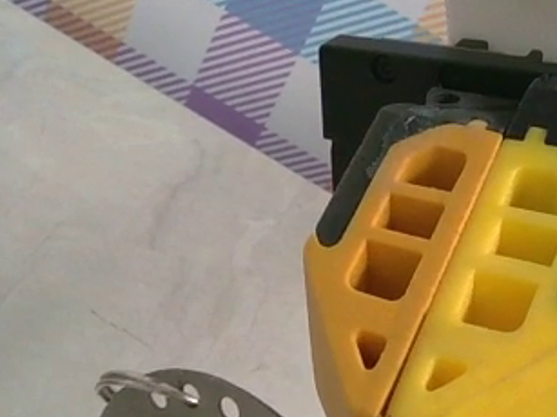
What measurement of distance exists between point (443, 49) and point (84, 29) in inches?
28.11

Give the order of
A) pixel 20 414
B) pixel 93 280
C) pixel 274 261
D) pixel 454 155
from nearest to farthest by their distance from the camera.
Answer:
pixel 454 155 < pixel 20 414 < pixel 93 280 < pixel 274 261

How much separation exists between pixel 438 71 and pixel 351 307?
0.064 m

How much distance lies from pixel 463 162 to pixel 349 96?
0.044m

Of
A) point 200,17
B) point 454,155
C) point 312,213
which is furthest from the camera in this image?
point 200,17

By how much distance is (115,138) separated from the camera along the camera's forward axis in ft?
2.014

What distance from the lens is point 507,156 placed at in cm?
12.5

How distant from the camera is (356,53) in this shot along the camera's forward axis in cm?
15.9

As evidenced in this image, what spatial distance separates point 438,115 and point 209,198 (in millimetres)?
466

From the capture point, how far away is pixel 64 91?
2.096 feet

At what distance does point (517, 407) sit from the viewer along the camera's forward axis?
9.9cm

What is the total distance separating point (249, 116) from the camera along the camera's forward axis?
78.3cm

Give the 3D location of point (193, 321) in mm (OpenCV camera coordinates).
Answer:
(-55, 75, 477)

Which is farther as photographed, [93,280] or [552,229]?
[93,280]

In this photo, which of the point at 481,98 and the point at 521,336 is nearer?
the point at 521,336

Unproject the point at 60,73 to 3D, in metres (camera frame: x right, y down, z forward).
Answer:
(-0.188, -0.118, 0.661)

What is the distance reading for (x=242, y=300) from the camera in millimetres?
514

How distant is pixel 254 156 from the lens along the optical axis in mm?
689

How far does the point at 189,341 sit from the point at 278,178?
0.250m

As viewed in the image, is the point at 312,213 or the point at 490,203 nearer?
the point at 490,203

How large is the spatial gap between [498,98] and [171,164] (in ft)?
1.609

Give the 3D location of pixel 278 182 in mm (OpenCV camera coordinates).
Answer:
(1, -24, 670)

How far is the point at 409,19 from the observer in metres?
0.687
